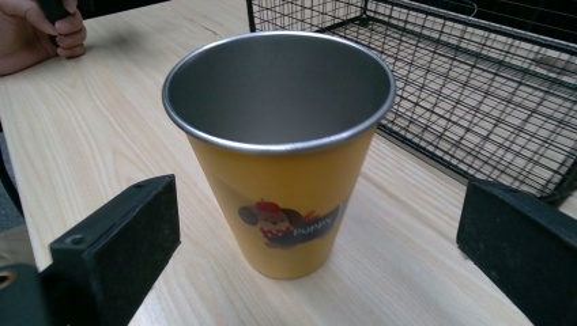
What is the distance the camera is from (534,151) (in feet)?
0.780

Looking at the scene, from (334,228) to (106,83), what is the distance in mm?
318

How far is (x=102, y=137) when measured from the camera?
26.3 centimetres

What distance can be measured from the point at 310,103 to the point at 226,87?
1.79 inches

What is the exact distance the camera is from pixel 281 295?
16.4 cm

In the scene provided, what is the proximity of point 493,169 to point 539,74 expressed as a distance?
19.0 centimetres

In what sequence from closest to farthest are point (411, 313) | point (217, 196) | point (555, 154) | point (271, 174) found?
point (271, 174) < point (217, 196) < point (411, 313) < point (555, 154)

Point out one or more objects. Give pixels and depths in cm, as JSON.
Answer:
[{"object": "yellow cup", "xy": [283, 204], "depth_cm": 10.8}]

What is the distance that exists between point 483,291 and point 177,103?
0.186m

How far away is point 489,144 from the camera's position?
0.817 ft

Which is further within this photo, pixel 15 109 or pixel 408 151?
pixel 15 109

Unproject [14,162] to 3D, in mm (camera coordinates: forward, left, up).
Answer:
(242, 225, 0)

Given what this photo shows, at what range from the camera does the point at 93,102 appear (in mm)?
303

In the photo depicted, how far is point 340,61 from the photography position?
138 millimetres

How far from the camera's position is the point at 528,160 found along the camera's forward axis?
232 millimetres

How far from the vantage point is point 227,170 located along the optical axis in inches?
3.80

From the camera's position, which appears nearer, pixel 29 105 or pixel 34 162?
pixel 34 162

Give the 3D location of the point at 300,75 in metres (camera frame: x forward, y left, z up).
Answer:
(0.154, -0.006, 0.046)
